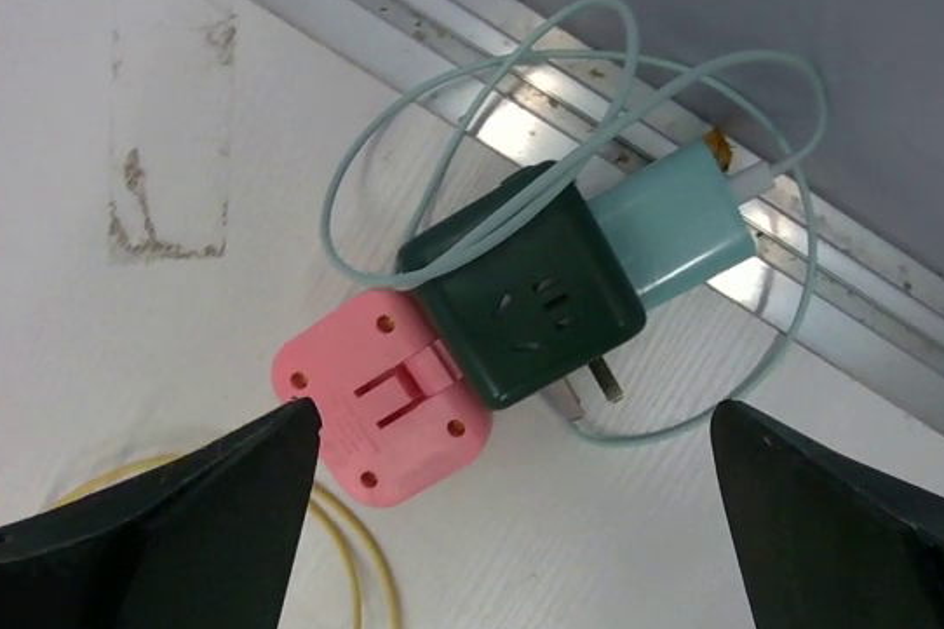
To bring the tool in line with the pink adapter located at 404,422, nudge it left.
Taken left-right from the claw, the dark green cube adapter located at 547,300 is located 9 millimeters right.
